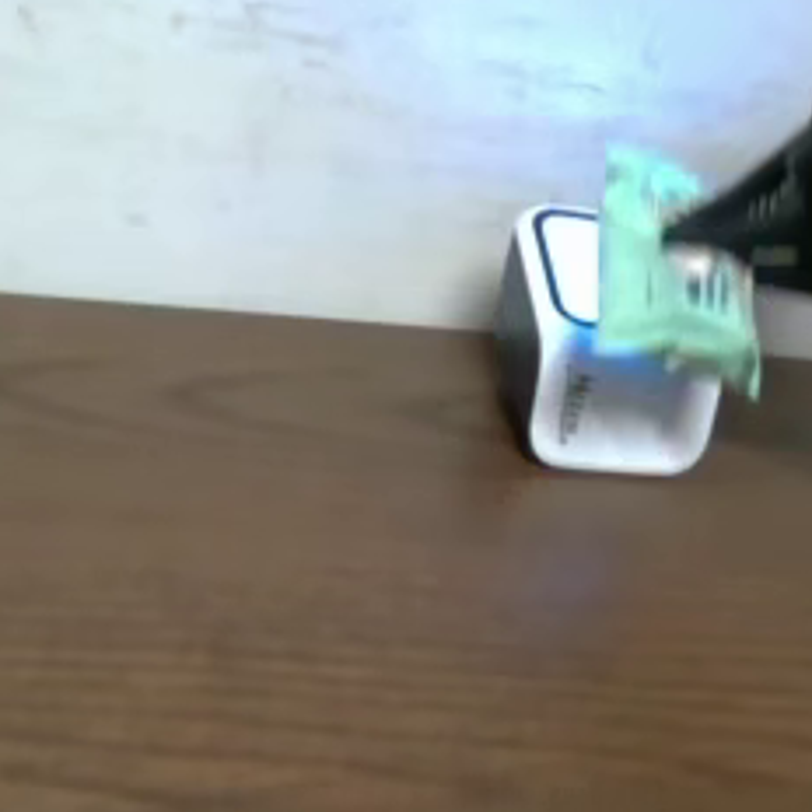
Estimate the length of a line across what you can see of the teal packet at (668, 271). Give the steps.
Physical size ≈ 6.6 cm
Edge pixels: (598, 269), (749, 275)
Size in the image = sqrt((749 - 598)^2 + (275 - 269)^2) = 151 px
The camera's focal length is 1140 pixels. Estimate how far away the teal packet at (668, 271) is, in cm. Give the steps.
Distance = focal length * physical size / size in the image = 1140 * 6.6 / 151 = 49.8 cm
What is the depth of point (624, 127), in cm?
59.7
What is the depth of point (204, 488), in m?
0.457
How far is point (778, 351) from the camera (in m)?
0.701
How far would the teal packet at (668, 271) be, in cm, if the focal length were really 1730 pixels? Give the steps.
Distance = focal length * physical size / size in the image = 1730 * 6.6 / 151 = 75.6 cm
